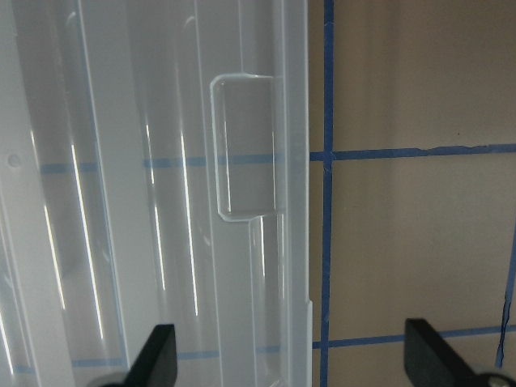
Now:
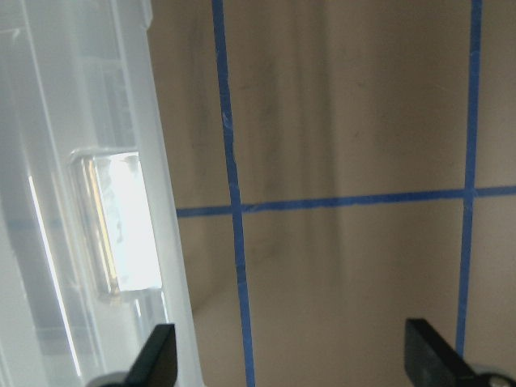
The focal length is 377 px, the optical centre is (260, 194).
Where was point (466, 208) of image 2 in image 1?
[326, 170]
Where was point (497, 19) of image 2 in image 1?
out of view
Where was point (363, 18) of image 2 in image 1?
out of view
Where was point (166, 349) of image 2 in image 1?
on the gripper
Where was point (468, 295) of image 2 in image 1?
[331, 252]
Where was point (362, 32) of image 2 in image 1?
out of view
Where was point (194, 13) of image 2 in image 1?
out of view
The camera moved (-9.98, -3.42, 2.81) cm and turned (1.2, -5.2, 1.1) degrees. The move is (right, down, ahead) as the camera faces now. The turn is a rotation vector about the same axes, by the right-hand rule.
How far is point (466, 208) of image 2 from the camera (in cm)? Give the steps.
Same point in image 1: (326, 170)
Lens distortion: small
Without the rotation = (326, 170) rotated by (-1.2, 5.2, -1.1) degrees = (361, 176)
Disparity in x = 361 − 466 = -105 px
Pixels from centre = 361 − 260 = 101 px
Depth = (focal length × move right − pixels from centre × move ahead) / disparity = (377 × (-9.98) − 101 × 2.81) / (-105) = (-3762.46 − 283.81) / (-105) = -4046.27 / (-105) = 38.5 cm
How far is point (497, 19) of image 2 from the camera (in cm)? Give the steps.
Same point in image 1: out of view, so can't triangulate
Estimated depth ≈ 34.5 cm
